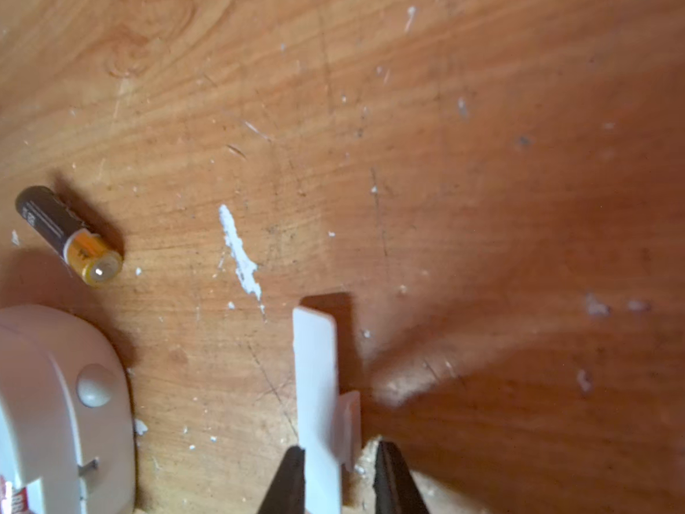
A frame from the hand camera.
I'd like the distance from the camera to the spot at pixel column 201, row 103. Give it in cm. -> Roughly 11.6 centimeters
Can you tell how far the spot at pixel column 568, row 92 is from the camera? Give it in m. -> Roughly 0.072 meters
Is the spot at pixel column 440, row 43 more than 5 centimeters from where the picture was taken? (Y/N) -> Y
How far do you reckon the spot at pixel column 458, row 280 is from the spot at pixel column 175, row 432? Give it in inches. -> Roughly 4.7 inches
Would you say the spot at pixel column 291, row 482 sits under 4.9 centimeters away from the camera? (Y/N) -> N
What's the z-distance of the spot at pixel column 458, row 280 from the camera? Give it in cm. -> Roughly 8.7 centimeters
